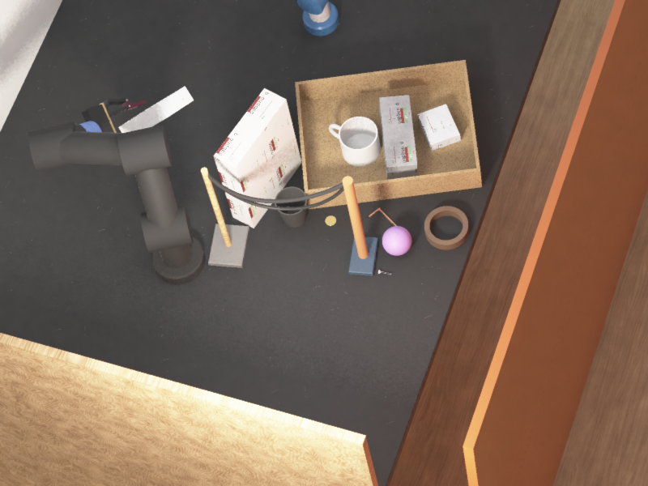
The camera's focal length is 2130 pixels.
What is the distance between the camera and the box located at <439, 127>? Answer in feet. A rough figure will do. Answer in JSON.

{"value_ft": 16}

What is the distance between the camera and the mug located at <358, 141>? Answer in feet. A rough figure will do. Answer in JSON.

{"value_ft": 16}

What is the distance between the camera and the surface at <386, 138>? Answer in feet. A rough figure will do. Answer in JSON.

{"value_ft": 16}

What is the distance between the camera and the surface at <365, 309>? Answer in feet. A rough figure will do. Answer in JSON.

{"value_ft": 16}

What is the distance between the camera and the surface at <594, 194>? Answer in feet. A rough figure will do. Answer in JSON.

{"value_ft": 15}

What is the distance between the camera and the surface at <70, 288>? Answer in feet. A rough figure will do. Answer in JSON.

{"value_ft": 16}

Give me the range from the camera to the surface at <128, 147>. Answer in feet. A rough figure will do. Answer in JSON.

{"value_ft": 15}

